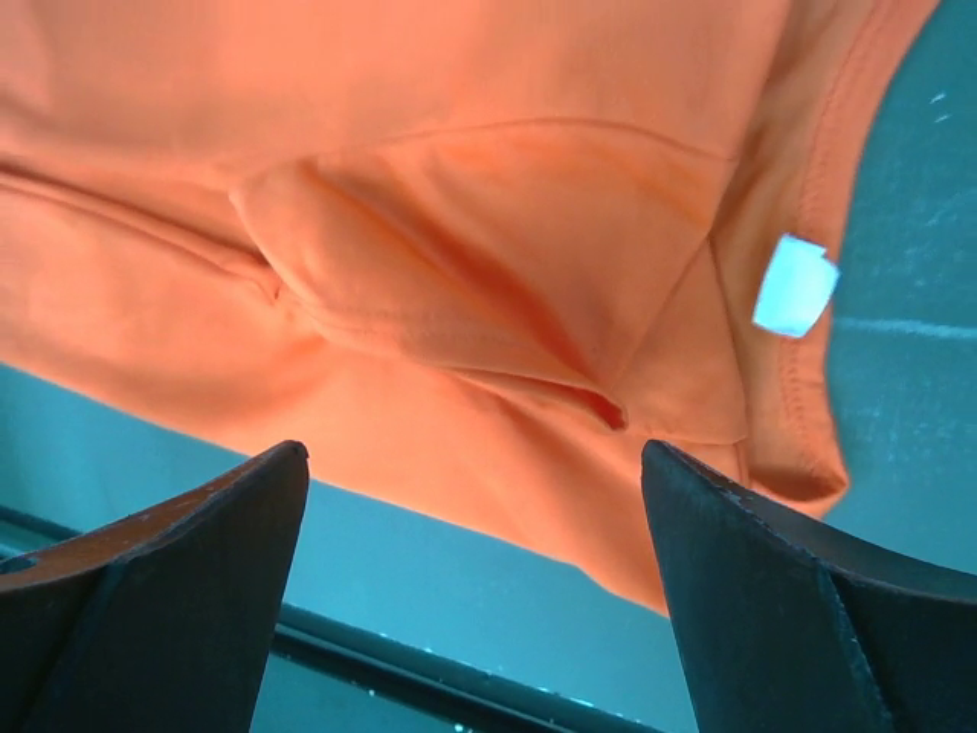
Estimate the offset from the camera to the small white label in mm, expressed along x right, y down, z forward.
(92, -27, 173)
